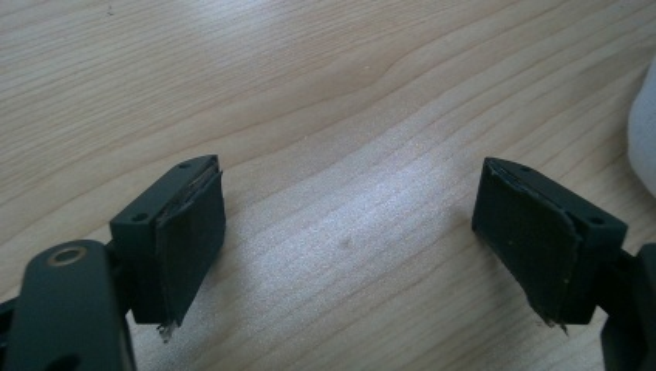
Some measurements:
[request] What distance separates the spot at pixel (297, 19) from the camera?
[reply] 14.2 centimeters.
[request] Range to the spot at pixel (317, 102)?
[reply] 12.5 centimeters.
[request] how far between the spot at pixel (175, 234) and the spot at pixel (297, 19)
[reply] 11.1 centimeters.
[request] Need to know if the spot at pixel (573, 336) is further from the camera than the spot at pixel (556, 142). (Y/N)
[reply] N.
